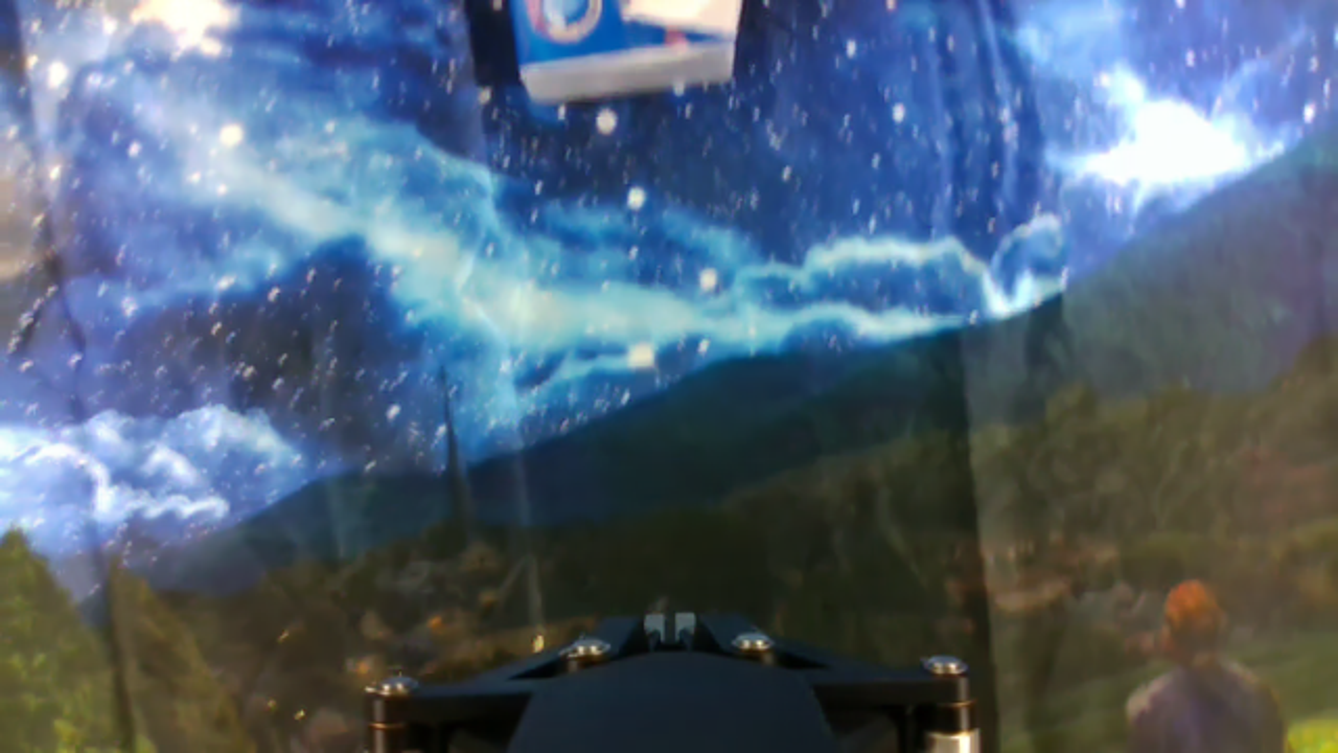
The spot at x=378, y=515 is 0 in above the tabletop.
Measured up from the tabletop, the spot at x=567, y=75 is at 1 in.
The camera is 18 in above the tabletop.
